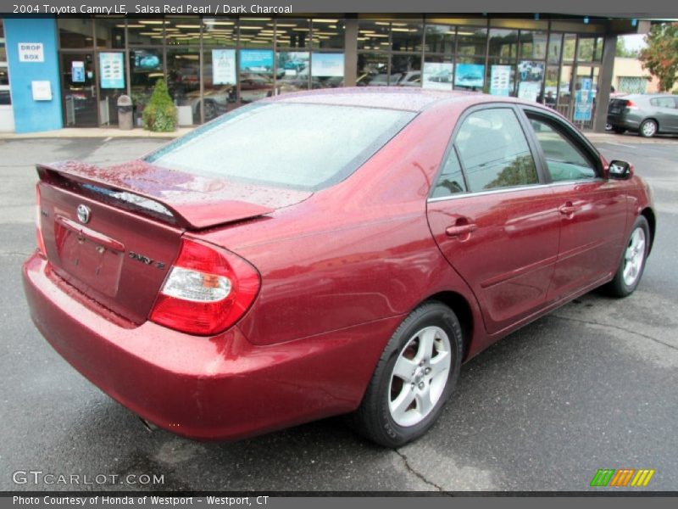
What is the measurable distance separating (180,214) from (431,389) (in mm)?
1514

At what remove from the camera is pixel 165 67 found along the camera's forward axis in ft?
61.9

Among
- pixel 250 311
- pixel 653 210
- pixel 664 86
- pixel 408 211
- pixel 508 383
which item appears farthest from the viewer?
pixel 664 86

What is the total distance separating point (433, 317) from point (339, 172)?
785 millimetres

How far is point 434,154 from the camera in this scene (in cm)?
292

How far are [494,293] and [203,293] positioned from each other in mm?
1640

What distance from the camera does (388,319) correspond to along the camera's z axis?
2564 mm

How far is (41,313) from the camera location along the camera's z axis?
9.18 ft

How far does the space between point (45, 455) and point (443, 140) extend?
7.69 feet

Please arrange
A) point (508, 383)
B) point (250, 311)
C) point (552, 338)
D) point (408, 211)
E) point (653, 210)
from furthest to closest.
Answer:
1. point (653, 210)
2. point (552, 338)
3. point (508, 383)
4. point (408, 211)
5. point (250, 311)

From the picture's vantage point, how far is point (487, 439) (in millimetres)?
2963

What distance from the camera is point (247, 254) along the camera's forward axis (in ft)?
7.09

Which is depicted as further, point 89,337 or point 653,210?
point 653,210

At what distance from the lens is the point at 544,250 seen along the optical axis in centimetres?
352

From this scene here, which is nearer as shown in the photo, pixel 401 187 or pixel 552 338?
pixel 401 187

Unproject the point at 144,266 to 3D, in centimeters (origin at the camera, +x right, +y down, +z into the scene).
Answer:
(-74, 5, 232)

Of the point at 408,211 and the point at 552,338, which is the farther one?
the point at 552,338

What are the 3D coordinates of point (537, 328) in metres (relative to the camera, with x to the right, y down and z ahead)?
(1.40, 0.52, 4.33)

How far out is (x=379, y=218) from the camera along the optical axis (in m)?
2.57

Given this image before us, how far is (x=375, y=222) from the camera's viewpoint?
2.55 meters

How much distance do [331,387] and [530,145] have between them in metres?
2.02

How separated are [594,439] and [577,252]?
4.27 feet

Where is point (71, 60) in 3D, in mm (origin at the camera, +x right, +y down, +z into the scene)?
(-7911, -5729, 18188)
